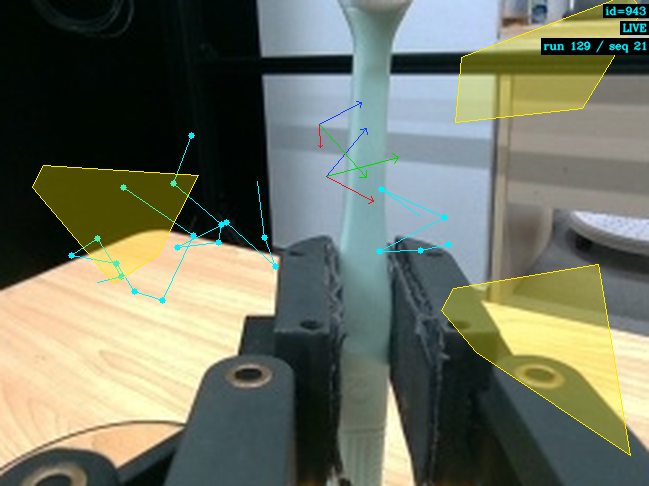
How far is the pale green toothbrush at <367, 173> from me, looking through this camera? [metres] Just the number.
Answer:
0.11
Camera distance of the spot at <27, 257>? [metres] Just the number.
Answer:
1.34
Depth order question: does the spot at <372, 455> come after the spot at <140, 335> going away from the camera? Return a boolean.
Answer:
False
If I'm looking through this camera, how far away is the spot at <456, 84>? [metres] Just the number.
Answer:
1.37
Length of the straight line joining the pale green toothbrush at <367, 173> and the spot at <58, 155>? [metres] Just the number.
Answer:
1.42
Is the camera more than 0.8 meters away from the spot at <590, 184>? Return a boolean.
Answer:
True
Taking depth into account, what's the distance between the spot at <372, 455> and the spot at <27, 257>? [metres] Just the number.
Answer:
1.42
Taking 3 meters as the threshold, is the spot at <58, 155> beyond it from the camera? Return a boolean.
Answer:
False
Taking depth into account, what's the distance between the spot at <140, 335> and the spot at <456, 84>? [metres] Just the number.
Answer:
1.16
